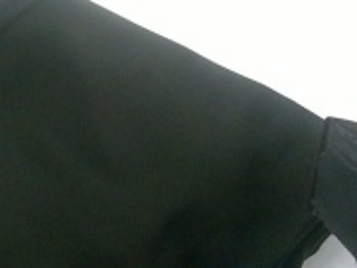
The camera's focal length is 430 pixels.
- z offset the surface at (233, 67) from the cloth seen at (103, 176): 1.9 inches.
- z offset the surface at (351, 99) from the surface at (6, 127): 2.0 inches.
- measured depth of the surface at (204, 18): 9.6 inches.
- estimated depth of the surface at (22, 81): 7.0 inches.
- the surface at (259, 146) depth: 7.6 inches.
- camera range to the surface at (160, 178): 7.2 inches.
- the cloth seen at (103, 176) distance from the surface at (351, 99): 4.8 inches.
